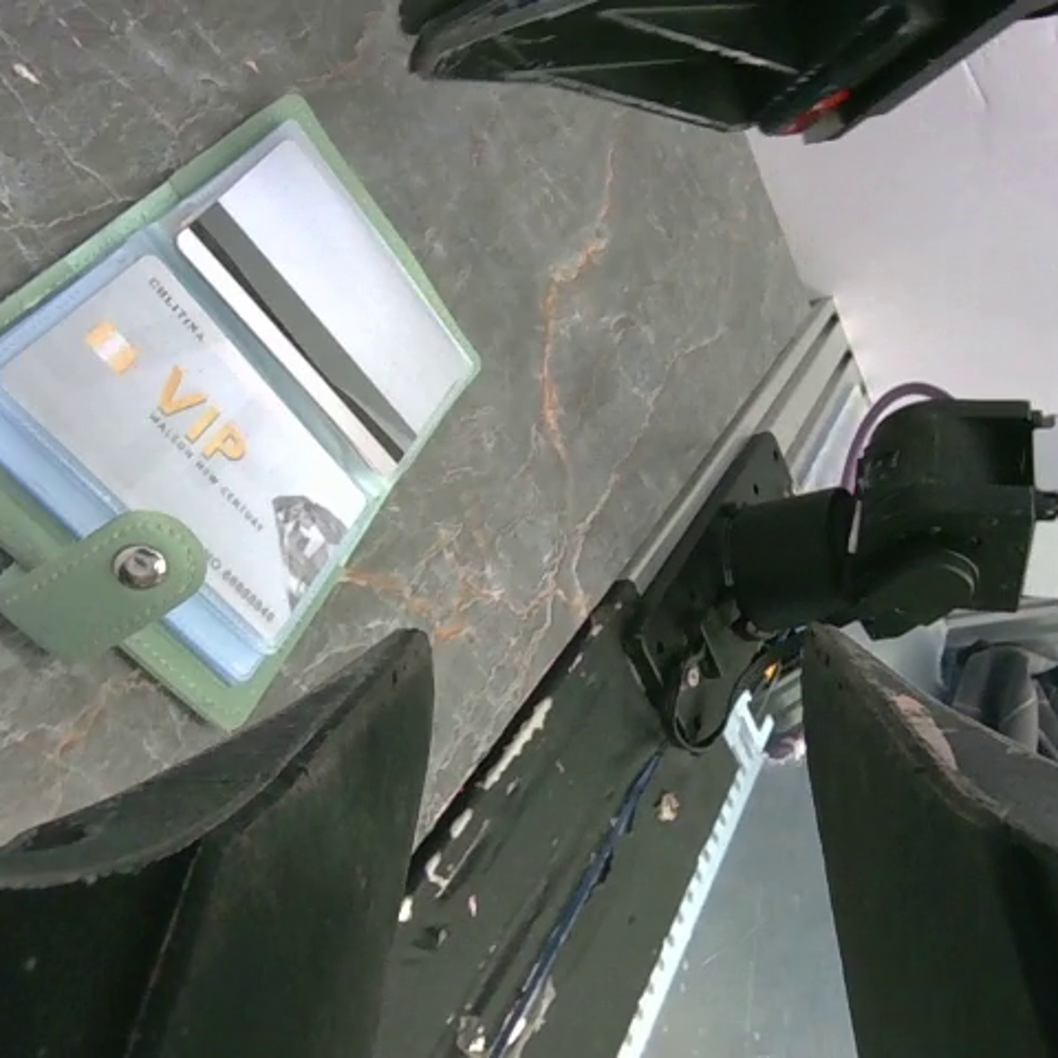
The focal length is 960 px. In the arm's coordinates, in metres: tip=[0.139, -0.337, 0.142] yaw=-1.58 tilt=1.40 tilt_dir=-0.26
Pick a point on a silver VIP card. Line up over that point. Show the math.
Silver VIP card: at (133, 380)
Spot straight below the gripper: (148, 741)
Offset right in the picture ≈ -0.027 m
Offset up in the picture ≈ 0.078 m
Picture right, in the arm's axes = (cos(yaw), sin(yaw)) = (cos(-1.58), sin(-1.58)) = (-0.009, -1.000)
Picture up, in the arm's axes = (-sin(yaw), cos(yaw)) = (1.000, -0.009)
Move = offset right × picture right + offset up × picture up = -0.027 × (-0.009, -1.000) + 0.078 × (1.000, -0.009) = (0.078, 0.026) m
Target = tip + move = (0.139, -0.337) + (0.078, 0.026) = (0.217, -0.311) m
Length of the move = √(0.078² + 0.026²) = 0.082 m
Lined up to begin with (within 0.02 m)? 0.082 ≥ 0.02, so no
